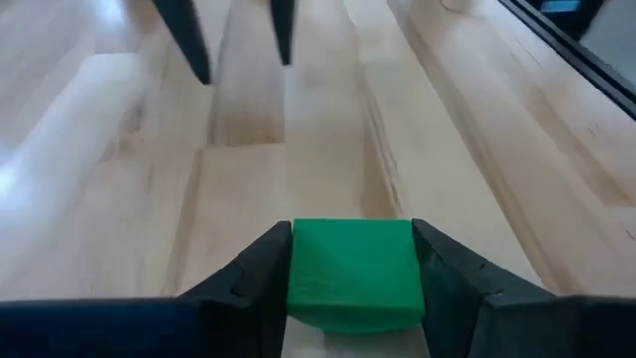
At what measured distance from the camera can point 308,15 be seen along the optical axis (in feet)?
0.831

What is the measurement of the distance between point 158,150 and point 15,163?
0.212ft

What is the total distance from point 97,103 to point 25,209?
7.2cm

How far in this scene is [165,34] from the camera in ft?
0.764

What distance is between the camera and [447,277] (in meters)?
0.075

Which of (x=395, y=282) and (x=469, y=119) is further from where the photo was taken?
(x=469, y=119)

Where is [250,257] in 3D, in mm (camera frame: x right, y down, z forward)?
(-17, 18, 78)

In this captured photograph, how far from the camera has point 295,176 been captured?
0.467 ft

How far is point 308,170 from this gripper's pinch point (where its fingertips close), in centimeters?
4.5

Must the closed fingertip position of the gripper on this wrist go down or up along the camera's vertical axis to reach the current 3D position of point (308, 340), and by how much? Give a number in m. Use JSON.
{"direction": "down", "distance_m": 0.030}

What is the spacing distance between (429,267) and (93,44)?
0.861 ft

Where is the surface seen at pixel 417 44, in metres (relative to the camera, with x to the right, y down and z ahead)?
(0.068, -0.095, 0.222)

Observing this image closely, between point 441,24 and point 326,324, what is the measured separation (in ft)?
0.785

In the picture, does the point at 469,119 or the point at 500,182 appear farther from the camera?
the point at 469,119

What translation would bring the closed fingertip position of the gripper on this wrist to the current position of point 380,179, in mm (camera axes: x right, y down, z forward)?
(16, -20, 32)

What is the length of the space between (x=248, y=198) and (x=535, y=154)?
0.438ft

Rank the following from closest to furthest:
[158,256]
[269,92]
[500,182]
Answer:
1. [158,256]
2. [500,182]
3. [269,92]

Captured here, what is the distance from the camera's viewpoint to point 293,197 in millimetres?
135

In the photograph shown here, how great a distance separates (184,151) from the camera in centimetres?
15.3

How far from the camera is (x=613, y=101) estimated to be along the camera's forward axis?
0.180 metres

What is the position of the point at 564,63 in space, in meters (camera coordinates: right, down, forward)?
(0.158, -0.077, 0.206)

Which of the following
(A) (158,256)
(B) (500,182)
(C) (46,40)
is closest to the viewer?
(A) (158,256)

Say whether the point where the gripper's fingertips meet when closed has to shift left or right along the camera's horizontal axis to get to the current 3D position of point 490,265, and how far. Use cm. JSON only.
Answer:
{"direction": "right", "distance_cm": 2.9}

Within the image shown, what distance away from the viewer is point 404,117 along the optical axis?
0.169 metres

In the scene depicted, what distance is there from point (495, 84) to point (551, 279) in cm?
12.4

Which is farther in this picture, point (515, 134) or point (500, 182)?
point (515, 134)

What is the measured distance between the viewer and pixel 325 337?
0.325 ft
